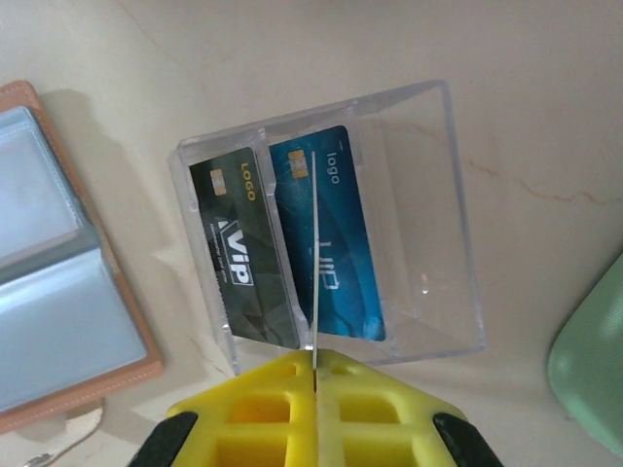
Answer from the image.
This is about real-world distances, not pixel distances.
**Next, the distance between the spot at <338, 187> and the spot at <208, 326>.**
4.4 inches

**What is the depth value of the spot at <440, 265>?**
8.1 inches

**how far away is the spot at <482, 197> from the camera in this shot**
8.0 inches

**How far away from the viewer does the spot at <614, 159> sit?**
8.0 inches

**Distance from camera: which is greater, the spot at <464, 129> or the spot at <338, 187>?**
the spot at <464, 129>

**Find the depth of the spot at <415, 83>.**
7.6 inches

